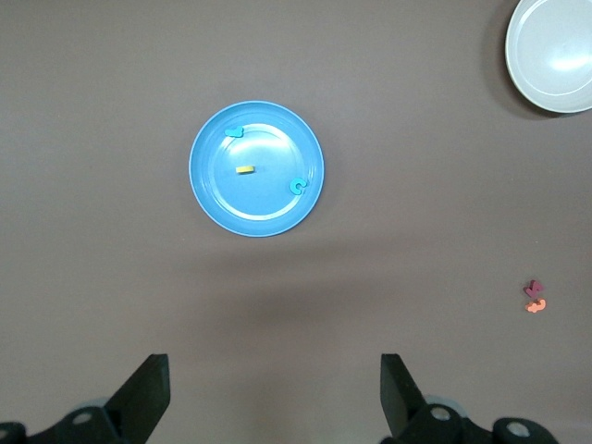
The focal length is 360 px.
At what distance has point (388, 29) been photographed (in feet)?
1.710

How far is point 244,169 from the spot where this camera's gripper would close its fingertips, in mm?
402

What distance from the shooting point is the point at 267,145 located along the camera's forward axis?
1.761 feet

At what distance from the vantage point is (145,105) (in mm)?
527

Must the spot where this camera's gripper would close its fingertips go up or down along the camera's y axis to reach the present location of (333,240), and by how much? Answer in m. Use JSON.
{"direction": "up", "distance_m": 0.040}

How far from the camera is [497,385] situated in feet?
2.018

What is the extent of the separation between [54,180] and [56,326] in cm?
23.4

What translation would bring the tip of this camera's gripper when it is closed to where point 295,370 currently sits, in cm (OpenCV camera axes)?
(0.5, 18.0, 43.4)

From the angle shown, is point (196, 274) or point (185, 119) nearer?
point (185, 119)

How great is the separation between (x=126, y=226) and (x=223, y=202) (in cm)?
15.8

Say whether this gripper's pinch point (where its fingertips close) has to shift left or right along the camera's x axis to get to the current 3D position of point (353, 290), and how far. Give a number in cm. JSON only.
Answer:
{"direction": "right", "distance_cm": 9.9}

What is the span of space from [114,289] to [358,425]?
47.0 cm

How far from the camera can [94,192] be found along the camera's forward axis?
1.786ft

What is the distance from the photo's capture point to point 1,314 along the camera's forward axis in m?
0.569

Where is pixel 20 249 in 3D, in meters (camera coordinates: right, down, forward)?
(-0.434, 0.036, 0.554)

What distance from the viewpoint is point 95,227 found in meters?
0.552

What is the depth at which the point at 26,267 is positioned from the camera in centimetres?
55.9

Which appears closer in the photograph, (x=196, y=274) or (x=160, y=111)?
(x=160, y=111)

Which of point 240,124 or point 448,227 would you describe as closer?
point 240,124

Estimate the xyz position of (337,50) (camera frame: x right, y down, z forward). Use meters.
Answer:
(0.056, -0.258, 0.524)

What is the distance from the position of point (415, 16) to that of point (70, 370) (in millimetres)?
777

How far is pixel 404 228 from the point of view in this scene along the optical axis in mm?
568

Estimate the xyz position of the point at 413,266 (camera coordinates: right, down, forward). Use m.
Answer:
(0.184, 0.066, 0.578)

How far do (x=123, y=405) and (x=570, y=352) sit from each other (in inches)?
29.08

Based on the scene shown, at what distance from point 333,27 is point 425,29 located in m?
0.135
